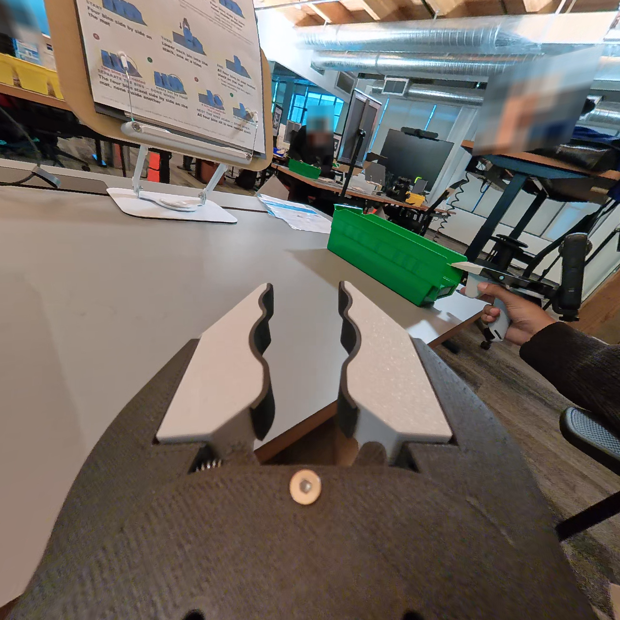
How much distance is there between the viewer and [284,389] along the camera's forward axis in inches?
9.33

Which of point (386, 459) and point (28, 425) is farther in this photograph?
point (28, 425)

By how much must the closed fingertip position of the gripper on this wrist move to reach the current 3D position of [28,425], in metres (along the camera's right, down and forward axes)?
(-0.171, 0.084, 0.005)

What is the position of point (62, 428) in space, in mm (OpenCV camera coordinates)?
(-153, 74, 161)

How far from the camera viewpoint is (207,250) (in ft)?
1.44

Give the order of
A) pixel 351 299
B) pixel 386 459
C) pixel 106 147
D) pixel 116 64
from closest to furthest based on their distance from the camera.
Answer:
1. pixel 386 459
2. pixel 351 299
3. pixel 116 64
4. pixel 106 147

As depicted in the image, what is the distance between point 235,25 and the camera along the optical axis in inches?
18.76

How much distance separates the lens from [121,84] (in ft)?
1.22

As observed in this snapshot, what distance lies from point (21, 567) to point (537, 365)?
0.56 m

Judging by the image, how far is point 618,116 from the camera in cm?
413.4

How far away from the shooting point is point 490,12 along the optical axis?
13.263 ft

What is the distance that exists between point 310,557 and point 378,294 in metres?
0.47

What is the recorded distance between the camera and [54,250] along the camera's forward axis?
1.020 ft

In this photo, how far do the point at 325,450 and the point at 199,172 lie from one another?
496.9 centimetres

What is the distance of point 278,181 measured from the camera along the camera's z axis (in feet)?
9.20

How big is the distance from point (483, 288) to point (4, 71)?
1973mm

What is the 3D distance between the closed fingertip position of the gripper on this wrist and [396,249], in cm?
39.8

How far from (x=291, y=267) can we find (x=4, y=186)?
47.1cm

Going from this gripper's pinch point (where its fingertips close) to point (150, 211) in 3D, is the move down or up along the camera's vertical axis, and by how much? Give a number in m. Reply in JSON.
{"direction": "up", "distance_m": 0.175}

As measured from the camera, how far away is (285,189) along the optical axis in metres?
2.82

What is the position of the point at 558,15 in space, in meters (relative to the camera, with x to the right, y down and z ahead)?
(3.011, -3.566, 3.148)

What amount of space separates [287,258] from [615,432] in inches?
20.58

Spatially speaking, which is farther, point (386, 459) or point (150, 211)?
point (150, 211)

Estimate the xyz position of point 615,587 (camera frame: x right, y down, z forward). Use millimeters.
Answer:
(982, 890, 835)

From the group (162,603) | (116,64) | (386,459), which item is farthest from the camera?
(116,64)

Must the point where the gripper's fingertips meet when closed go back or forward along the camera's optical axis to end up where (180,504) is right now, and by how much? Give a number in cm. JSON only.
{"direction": "back", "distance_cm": 10.5}
